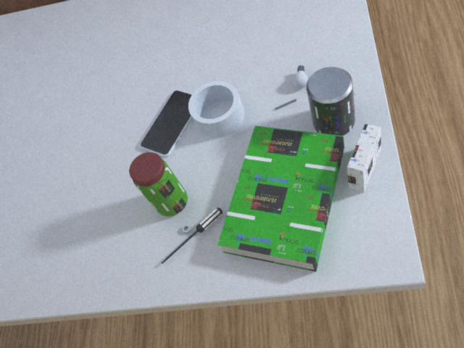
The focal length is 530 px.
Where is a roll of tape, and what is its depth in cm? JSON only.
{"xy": [210, 97], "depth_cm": 100.9}
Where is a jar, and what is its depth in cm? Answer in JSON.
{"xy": [158, 183], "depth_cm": 82.9}
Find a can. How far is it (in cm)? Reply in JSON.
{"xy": [331, 101], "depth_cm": 82.9}
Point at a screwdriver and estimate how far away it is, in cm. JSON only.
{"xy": [201, 227], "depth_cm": 88.3}
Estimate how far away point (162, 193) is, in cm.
84.8
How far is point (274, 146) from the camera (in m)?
0.901
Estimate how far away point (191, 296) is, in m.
0.843
